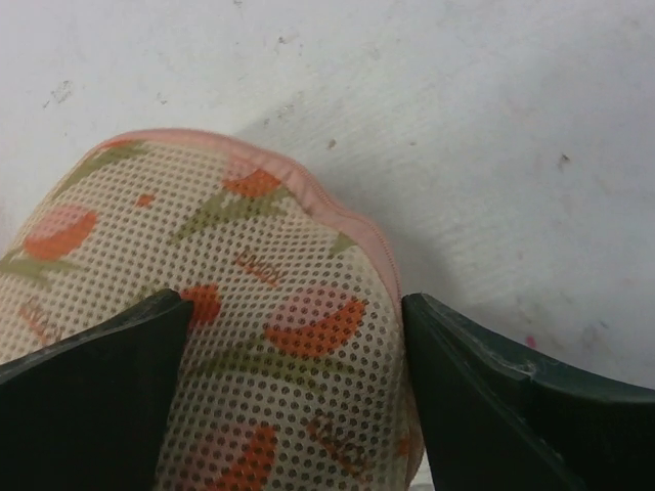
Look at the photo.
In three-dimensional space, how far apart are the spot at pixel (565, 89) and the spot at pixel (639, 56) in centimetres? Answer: 2.6
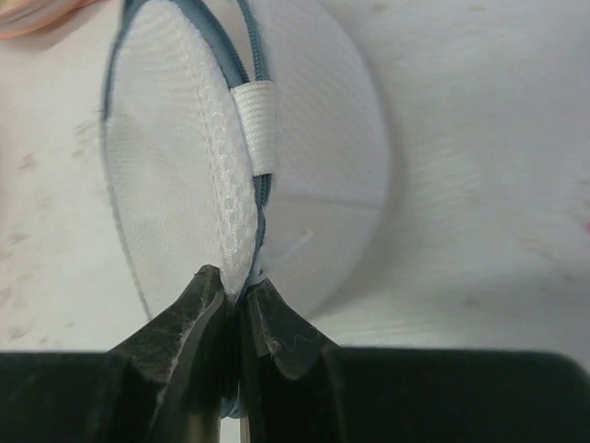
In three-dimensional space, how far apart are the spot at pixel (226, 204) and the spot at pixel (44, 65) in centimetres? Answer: 27.6
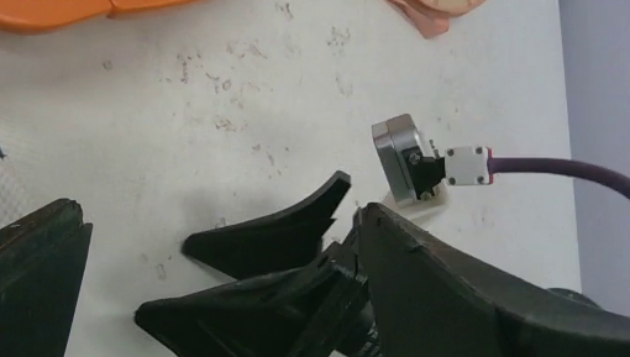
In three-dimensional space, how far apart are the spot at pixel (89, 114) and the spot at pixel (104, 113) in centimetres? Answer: 1.1
